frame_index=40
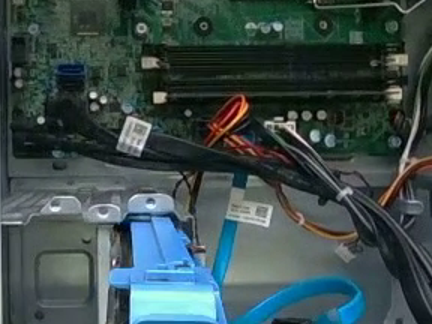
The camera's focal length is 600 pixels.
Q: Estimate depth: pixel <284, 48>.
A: around 37 cm
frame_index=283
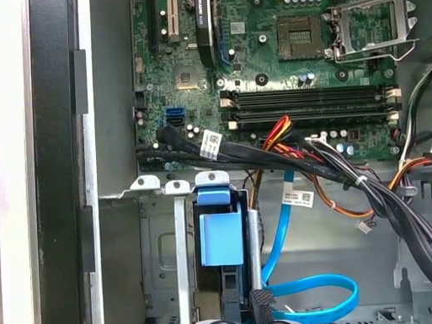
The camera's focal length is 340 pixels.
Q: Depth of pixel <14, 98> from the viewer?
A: around 35 cm
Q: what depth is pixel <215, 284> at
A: around 17 cm
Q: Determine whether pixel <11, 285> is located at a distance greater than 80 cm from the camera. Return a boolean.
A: false
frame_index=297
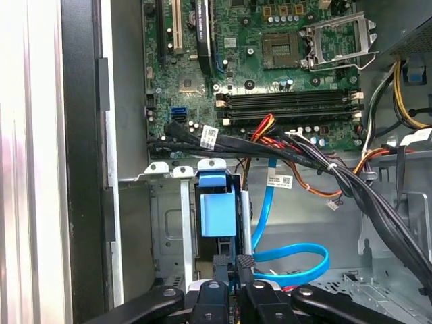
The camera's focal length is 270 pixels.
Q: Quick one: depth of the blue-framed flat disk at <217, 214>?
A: around 16 cm
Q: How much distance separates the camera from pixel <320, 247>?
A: around 19 cm
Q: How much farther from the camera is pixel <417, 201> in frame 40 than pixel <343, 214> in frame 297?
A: 5 cm
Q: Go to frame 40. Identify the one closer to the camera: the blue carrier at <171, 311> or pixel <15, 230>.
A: the blue carrier at <171, 311>
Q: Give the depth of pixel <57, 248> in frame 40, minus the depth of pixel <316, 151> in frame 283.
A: 12 cm
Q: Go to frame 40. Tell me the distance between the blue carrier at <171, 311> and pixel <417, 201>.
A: around 27 cm
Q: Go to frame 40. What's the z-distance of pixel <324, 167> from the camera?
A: around 32 cm
